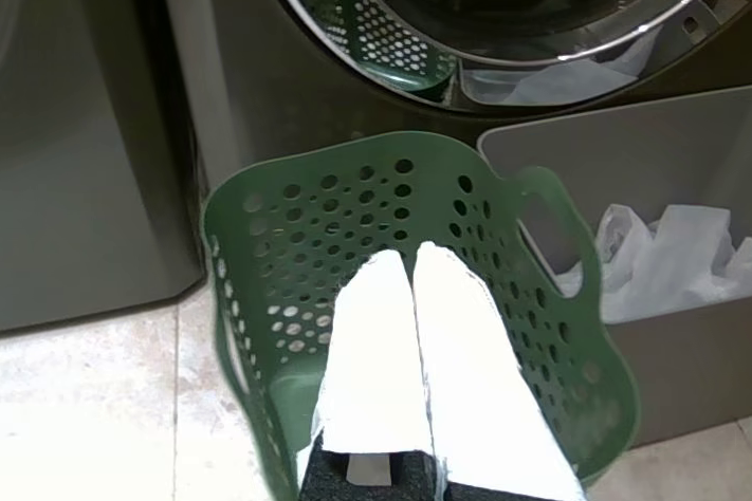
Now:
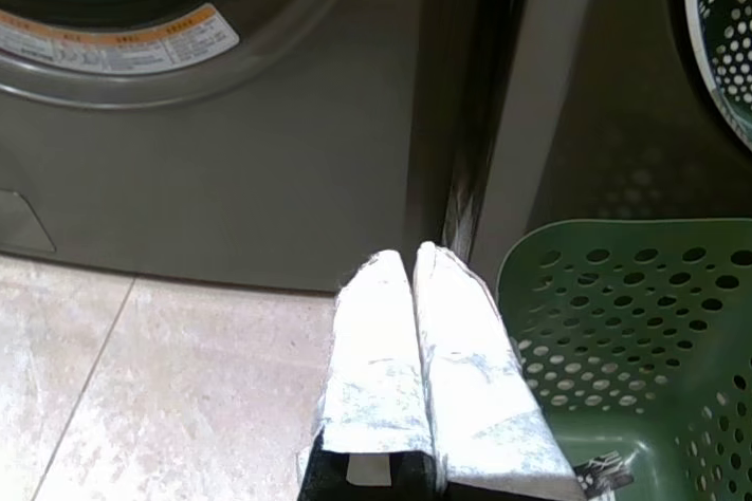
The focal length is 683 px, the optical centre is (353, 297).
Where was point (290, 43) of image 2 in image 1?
out of view
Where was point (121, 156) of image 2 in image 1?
out of view
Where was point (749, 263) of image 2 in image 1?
[409, 170]
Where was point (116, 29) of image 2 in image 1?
out of view
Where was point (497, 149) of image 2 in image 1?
[200, 135]
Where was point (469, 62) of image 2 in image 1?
[150, 68]
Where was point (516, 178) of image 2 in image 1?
[223, 155]
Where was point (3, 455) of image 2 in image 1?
out of view
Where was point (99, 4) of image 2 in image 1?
out of view
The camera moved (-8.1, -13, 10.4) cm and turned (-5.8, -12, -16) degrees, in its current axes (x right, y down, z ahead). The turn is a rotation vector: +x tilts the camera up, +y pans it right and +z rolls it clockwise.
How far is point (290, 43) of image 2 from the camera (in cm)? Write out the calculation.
Same point in image 1: out of view, so can't triangulate
Depth by eye ≈ 55.4 cm
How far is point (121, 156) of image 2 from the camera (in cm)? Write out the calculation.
Same point in image 1: out of view, so can't triangulate
Depth by eye ≈ 68.0 cm
